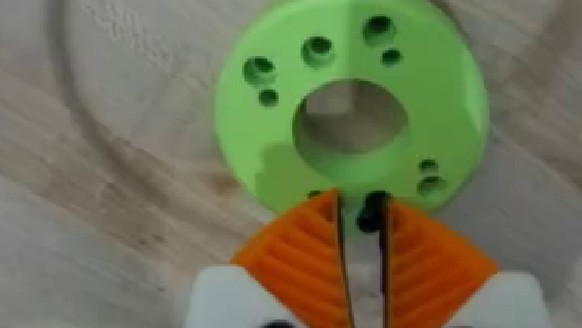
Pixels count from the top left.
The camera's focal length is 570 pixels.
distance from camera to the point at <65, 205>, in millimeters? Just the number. 237
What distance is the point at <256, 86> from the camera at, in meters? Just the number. 0.18
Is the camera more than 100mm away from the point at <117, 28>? yes
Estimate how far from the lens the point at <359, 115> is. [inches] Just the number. 8
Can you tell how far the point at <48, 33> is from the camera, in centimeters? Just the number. 20
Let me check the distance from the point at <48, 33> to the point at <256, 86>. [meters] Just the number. 0.07
